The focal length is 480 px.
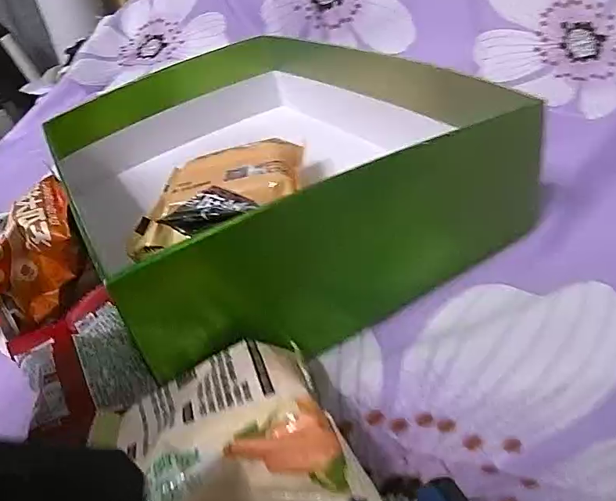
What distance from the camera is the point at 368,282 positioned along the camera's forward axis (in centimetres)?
18.1

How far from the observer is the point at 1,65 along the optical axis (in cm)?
115.5

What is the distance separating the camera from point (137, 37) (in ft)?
2.200

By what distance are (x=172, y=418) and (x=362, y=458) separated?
6.3 cm

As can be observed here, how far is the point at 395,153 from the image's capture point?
16.0 cm

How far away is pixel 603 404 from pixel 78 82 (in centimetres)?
68.8

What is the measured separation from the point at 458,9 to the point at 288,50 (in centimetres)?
22.8

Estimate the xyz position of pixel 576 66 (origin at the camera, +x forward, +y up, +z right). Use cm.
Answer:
(40.0, 19.4, 26.9)

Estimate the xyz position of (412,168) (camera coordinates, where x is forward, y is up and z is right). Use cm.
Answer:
(16.7, 3.0, 3.7)

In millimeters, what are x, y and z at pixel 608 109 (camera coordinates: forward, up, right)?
(346, 134, 262)

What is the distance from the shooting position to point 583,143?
301 mm

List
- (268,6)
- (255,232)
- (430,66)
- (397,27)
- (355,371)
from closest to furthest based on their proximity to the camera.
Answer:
1. (255,232)
2. (355,371)
3. (430,66)
4. (397,27)
5. (268,6)

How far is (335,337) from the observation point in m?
0.185

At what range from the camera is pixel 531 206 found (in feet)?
0.725

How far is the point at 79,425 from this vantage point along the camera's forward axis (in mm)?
165

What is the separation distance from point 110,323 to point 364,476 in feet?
0.451

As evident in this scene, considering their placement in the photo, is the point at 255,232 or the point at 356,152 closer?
the point at 255,232

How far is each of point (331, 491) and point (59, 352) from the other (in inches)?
5.24

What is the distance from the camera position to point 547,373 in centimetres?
16.0

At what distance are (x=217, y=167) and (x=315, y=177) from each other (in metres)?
0.066

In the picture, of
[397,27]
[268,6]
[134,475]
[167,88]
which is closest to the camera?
[134,475]

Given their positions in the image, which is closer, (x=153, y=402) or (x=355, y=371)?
(x=153, y=402)
